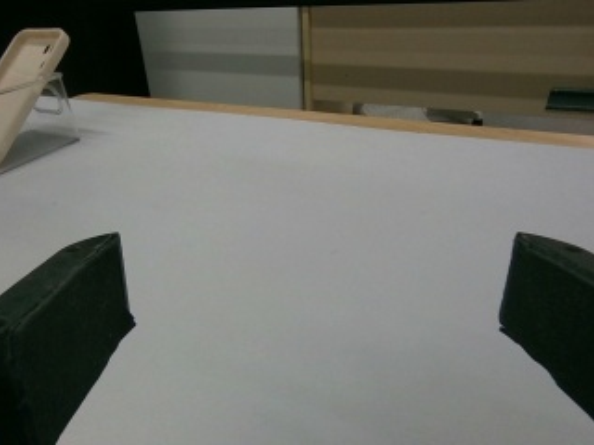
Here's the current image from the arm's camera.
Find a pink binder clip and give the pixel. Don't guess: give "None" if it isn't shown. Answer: None
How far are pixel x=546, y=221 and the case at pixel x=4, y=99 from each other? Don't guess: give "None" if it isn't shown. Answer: About 472 millimeters
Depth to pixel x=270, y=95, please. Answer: About 1612 millimeters
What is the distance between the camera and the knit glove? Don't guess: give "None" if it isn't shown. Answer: None
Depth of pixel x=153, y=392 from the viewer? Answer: About 175 millimeters
